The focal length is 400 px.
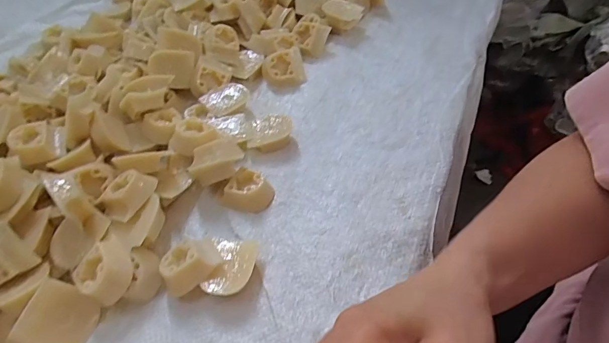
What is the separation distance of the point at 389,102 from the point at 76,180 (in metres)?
0.300

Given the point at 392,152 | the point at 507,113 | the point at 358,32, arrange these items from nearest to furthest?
the point at 392,152 < the point at 358,32 < the point at 507,113

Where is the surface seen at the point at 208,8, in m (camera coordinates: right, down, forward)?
(-0.123, -0.209, 0.510)

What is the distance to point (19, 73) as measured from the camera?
44.1 centimetres

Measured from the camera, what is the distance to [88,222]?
30.7cm

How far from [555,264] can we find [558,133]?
1124mm

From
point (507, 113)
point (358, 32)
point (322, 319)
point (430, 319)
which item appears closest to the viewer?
point (430, 319)

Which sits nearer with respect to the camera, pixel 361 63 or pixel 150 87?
pixel 150 87

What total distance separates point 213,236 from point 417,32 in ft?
1.192

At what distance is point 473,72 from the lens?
450 mm

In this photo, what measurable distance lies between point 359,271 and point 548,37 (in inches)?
48.00

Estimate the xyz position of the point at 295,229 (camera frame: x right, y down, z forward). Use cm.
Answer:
(-0.8, 4.7, 32.6)

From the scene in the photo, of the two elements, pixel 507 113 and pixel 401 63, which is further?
pixel 507 113

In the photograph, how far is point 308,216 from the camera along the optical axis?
1.096 ft

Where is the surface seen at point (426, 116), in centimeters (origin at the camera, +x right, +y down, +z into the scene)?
(12.2, -5.5, 40.0)

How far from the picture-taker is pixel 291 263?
0.305 metres

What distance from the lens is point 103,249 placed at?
278 millimetres

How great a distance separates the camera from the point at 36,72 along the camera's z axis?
15.56 inches

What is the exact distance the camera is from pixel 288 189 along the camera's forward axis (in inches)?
13.94

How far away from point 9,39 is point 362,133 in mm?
507

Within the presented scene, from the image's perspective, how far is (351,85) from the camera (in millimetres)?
446

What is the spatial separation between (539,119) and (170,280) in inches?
53.69

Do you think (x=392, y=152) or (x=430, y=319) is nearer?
(x=430, y=319)
